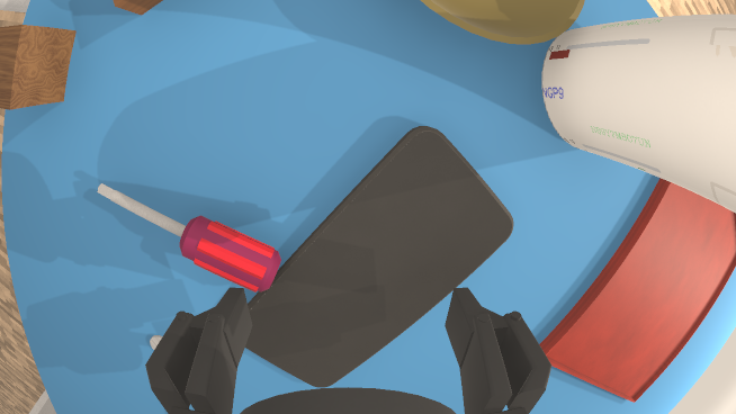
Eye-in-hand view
Which way is the can from the fingertips, left or right, and how far? right by 9.8 cm
In the approach direction, what's the distance between the fingertips and the tray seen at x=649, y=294? about 3.1 cm
Which is closer to the manipulator's fingertips, the cube seen at x=37, y=73 or the screwdriver? the screwdriver
What is the current distance between the fingertips and the phone? about 2.8 cm
how far is the surface at x=275, y=336 away from the gripper tips about 5.5 cm
